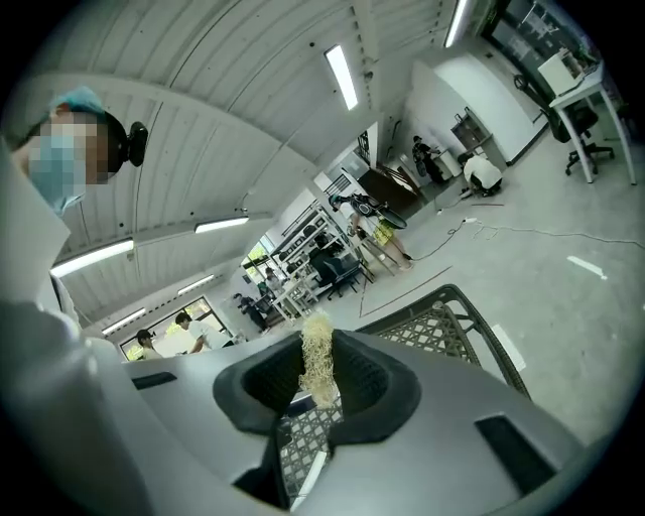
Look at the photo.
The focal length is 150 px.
Q: How much larger is the depth of the spot at pixel (356, 281) than that of the spot at pixel (412, 306)? Tell me briefly.
A: 2.58 m farther.
Q: Say whether the spot at pixel (416, 192) is located less than 3 m from the camera that shot this.
A: no
Q: Measure the straight-line distance from the spot at pixel (334, 310) to the spot at pixel (192, 307). Tell me briefly.
A: Close to 5.15 m.
Q: Which is nearer to the camera, would you say: the spot at pixel (192, 307) or the spot at pixel (334, 310)? Tell me briefly.
A: The spot at pixel (334, 310) is in front.
Q: What depth would a depth sensor at the camera report for the spot at pixel (423, 342)? Tell me briefly.
A: The depth is 0.31 m.
Q: how far away is the spot at pixel (235, 163) from the camera in this shot
Tell me briefly.
A: 1.96 m, roughly.
Q: need distance the spot at pixel (423, 342) to the spot at pixel (412, 306)
Tell me briefly.
A: approx 0.14 m
